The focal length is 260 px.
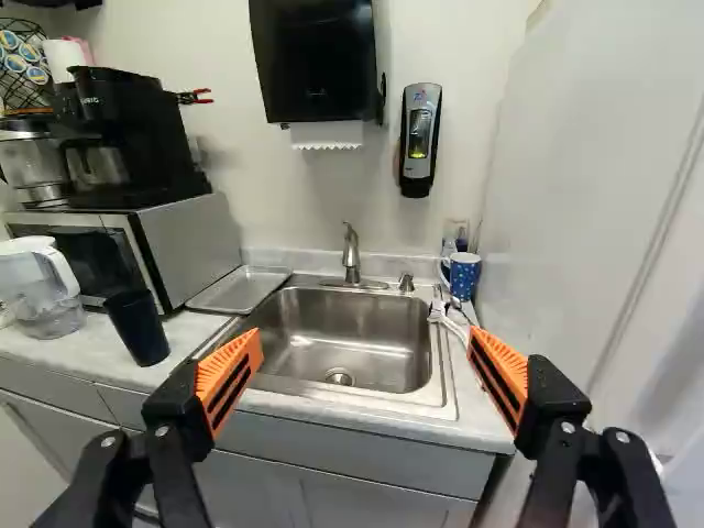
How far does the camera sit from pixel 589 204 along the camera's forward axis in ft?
0.985

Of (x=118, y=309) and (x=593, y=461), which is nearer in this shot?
(x=593, y=461)

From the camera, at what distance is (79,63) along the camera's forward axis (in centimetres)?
80.7

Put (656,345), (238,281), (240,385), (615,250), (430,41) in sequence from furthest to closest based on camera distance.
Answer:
(238,281) > (430,41) > (615,250) > (656,345) > (240,385)

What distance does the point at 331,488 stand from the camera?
23.88 inches

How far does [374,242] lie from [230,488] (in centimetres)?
87.1

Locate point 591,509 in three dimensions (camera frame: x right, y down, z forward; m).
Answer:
(0.244, 0.249, 0.267)

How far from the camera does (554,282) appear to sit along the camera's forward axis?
0.366 metres

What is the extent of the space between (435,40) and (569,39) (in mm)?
438

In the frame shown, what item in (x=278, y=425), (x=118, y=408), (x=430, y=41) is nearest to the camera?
(x=278, y=425)

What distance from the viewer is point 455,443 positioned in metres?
0.463

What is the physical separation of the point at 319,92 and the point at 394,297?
61.6 cm

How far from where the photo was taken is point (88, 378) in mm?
613

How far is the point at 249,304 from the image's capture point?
2.809 feet

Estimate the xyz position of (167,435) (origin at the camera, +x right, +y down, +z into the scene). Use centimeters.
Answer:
(-7.6, 6.3, 10.2)

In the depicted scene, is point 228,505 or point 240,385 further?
point 228,505

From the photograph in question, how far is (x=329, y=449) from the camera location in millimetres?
541

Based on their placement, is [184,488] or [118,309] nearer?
[184,488]

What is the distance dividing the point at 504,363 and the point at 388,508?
0.676 meters

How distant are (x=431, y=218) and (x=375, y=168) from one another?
0.846ft

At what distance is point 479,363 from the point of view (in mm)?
163

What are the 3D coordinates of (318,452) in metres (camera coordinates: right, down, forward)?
(-0.091, 0.375, 0.553)

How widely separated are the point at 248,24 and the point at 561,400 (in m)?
1.113
